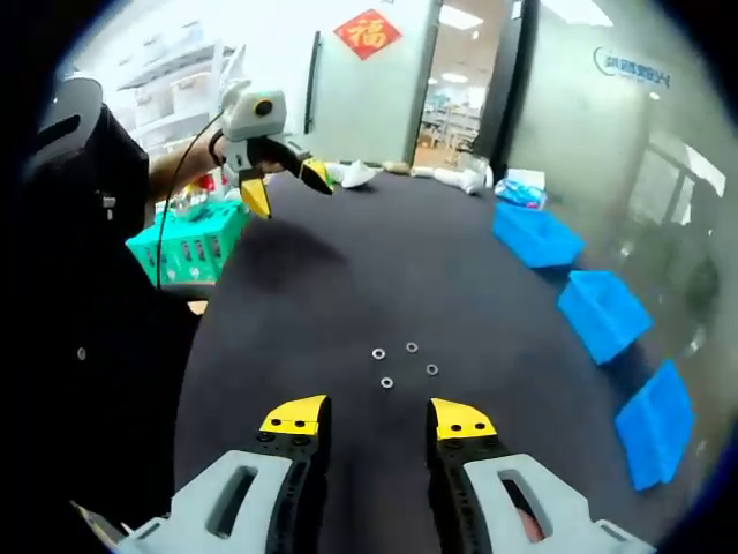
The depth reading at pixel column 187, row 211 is 1027 mm.
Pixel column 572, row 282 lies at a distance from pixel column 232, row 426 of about 374 mm.
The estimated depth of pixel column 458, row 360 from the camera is 193 mm.
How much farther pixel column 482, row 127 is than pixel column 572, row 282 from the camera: 456 mm.
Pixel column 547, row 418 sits 151 mm from the camera.
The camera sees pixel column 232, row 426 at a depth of 123 mm.
